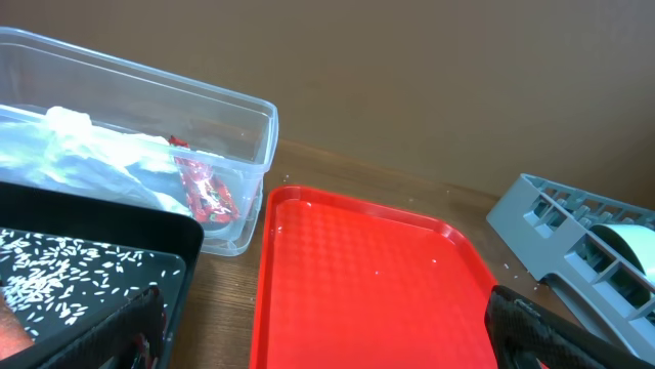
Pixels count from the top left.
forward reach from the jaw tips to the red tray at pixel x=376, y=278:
0.220 m
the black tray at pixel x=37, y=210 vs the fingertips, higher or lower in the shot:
higher
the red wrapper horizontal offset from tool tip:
left: 0.106 m
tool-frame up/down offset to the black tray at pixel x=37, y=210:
down: 0.066 m
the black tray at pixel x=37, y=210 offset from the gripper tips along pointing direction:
0.164 m
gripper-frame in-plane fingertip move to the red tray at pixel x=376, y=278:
right: 0.055 m, down: 0.187 m
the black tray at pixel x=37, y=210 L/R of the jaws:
left
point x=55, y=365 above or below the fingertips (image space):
below
